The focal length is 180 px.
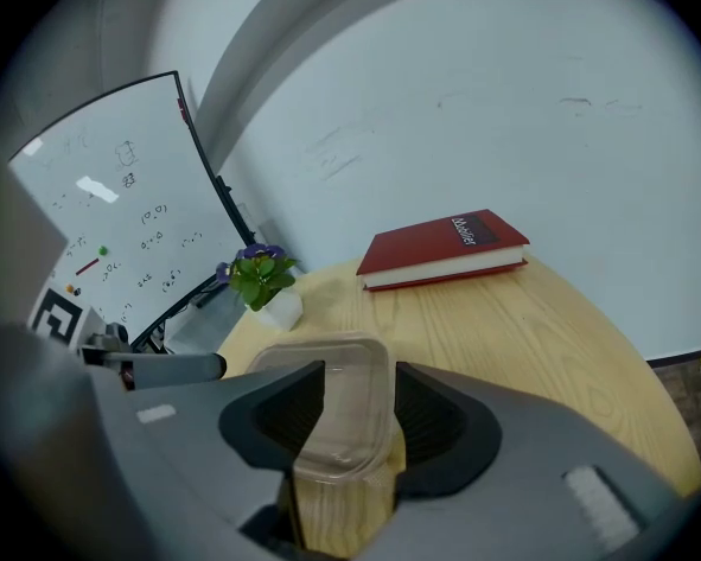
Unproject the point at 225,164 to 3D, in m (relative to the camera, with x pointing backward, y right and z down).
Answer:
(-0.758, -0.688, -0.622)

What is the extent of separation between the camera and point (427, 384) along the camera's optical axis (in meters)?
0.068

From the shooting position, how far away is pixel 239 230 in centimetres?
59.4

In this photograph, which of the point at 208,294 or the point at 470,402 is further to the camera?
the point at 208,294

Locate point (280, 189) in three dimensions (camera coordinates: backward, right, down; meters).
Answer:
(-0.667, -0.294, -0.376)

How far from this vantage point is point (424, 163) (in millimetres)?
358

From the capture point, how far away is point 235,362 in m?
0.267

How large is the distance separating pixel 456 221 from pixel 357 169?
0.324 metres

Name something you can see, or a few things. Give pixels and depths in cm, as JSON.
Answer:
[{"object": "container", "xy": [341, 412], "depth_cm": 14.5}]

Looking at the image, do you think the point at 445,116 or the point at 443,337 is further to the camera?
the point at 445,116

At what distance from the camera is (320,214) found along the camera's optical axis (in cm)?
63.6

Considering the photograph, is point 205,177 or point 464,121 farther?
point 205,177

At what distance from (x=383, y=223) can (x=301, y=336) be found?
0.406 m

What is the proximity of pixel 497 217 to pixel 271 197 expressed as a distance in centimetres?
82.9

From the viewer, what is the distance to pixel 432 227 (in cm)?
30.5

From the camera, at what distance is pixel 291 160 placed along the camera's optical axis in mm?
552

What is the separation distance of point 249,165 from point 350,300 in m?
0.819

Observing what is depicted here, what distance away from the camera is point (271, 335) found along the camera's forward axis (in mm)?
297
